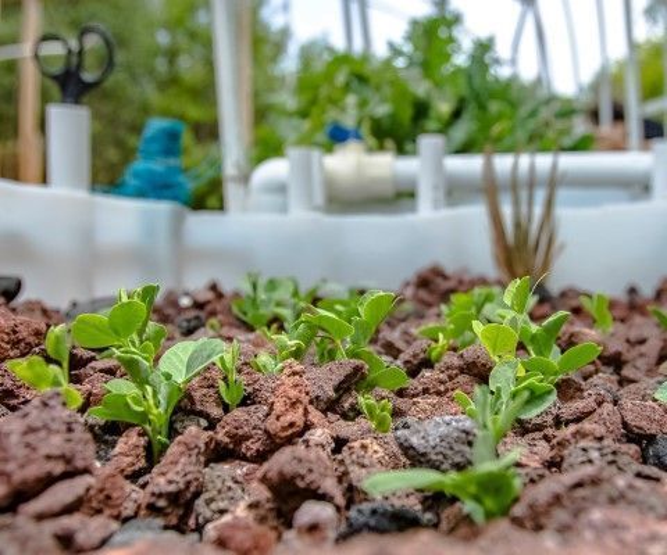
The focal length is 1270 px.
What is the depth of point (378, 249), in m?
1.54
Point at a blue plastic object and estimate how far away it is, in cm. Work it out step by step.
Pixel: (157, 164)
Edge pixels: (149, 197), (168, 120)
Apparent size = √((168 − 149)² + (197 − 120)²) = 79 px
Actual size ≈ 10.4 cm
Depth = focal length × actual size ÷ apparent size = 1270 × 10.4 ÷ 79 = 167.2 cm
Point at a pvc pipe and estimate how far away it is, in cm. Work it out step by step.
Pixel: (68, 146)
Edge pixels: (66, 104), (70, 189)
Apparent size = √((70 − 66)² + (189 − 104)²) = 85 px
Actual size ≈ 9.4 cm
Depth = focal length × actual size ÷ apparent size = 1270 × 9.4 ÷ 85 = 140.4 cm
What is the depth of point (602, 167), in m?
1.60
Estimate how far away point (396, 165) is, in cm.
163.9
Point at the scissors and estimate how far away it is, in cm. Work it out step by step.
Pixel: (75, 61)
Edge pixels: (47, 77), (110, 39)
Apparent size = √((110 − 47)² + (77 − 39)²) = 74 px
Actual size ≈ 8.1 cm
Depth = focal length × actual size ÷ apparent size = 1270 × 8.1 ÷ 74 = 139.0 cm
